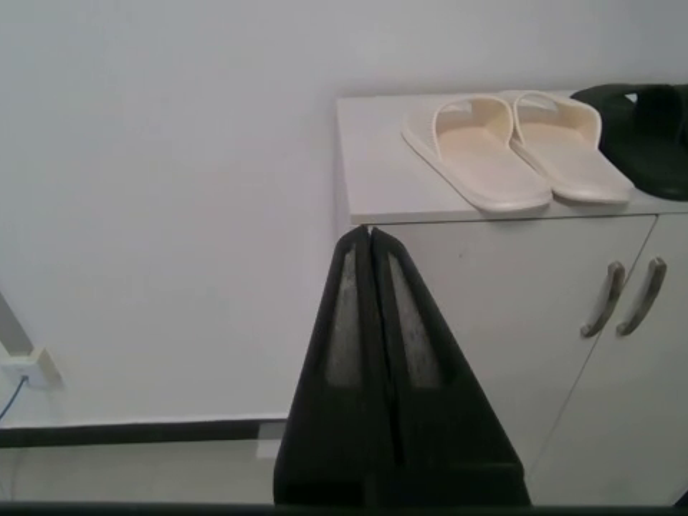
**Say how much deeper the surface at (637, 465) sits than the cabinet @ (476, 273). Report lengths in centimeters. Roughly is fine. Just the number.**
21

**the depth at the surface at (111, 211), in centimeters? Roughly is fine. Just the number.**
57

**The surface at (111, 211) to the surface at (13, 240), how far, in centimeters? Roughly is fine. Just the number.**
14

**please estimate depth for the surface at (96, 353)
Report lengths in centimeters. Roughly is fine. Just the number.**
72

**Range to the surface at (20, 278), in centimeters? Roughly is fine. Just the number.**
62

**closer to camera: the surface at (13, 240) or the surface at (33, 390)?**
surface at (13, 240)

**How far does the surface at (42, 338) lie from the point of view of this shot, in centimeters? Roughly is fine. Just the number.**
69

